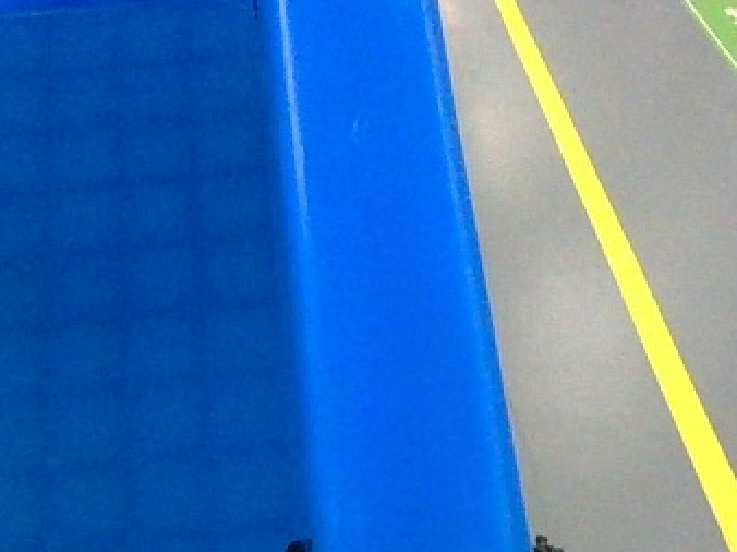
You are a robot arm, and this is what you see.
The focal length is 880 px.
Input: Depth estimate for the spot at <112, 326>, please.
Output: Approximately 24.2 centimetres.
Input: How far into the scene is the spot at <145, 184>, counting from the camera?
Output: The depth is 25.9 centimetres.
Input: What is the depth value of the spot at <293, 29>?
Output: Somewhere near 8.6 centimetres.
